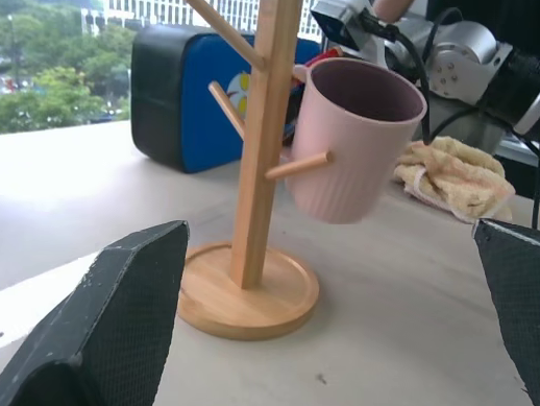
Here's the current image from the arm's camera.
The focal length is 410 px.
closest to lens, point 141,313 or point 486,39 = Point 141,313
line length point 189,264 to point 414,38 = 26.3 cm
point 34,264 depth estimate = 31.6 cm
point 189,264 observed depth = 33.4 cm
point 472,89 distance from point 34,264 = 37.0 cm
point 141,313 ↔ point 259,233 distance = 22.5 cm
